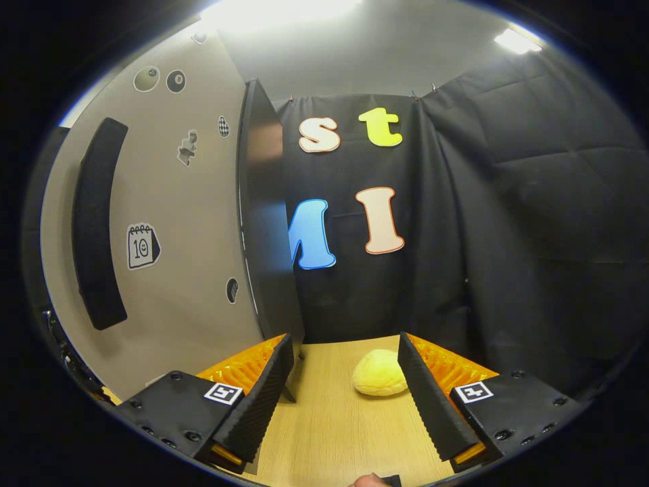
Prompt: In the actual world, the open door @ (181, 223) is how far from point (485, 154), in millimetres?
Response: I get 977 millimetres.

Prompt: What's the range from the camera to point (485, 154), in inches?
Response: Close to 24.8 inches.

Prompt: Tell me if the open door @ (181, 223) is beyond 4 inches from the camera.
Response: Yep

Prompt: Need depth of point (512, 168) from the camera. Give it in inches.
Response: Maybe 20.4 inches.

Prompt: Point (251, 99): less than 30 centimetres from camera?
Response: Nope

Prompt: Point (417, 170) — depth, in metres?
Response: I'd say 0.917 metres.

